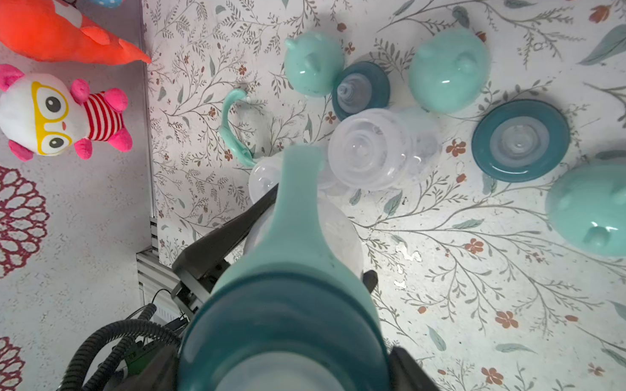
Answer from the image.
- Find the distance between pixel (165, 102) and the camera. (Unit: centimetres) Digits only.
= 53.8
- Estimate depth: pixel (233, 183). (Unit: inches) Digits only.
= 18.7
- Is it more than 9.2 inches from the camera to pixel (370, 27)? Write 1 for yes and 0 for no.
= 1
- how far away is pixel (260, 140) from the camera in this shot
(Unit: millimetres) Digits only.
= 434
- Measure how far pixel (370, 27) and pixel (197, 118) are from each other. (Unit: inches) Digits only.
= 12.6
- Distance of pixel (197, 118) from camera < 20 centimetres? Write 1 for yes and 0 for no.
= 0
